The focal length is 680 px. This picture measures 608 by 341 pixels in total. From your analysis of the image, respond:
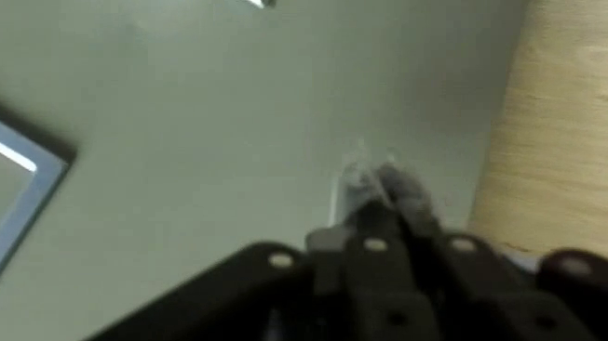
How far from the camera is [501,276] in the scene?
12.1 cm

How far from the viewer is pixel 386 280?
0.388ft

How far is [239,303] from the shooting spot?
110 mm

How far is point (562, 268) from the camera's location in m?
0.12

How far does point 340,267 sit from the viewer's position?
12.8 cm

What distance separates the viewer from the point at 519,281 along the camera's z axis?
12.1 centimetres

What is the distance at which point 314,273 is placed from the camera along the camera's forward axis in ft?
0.41
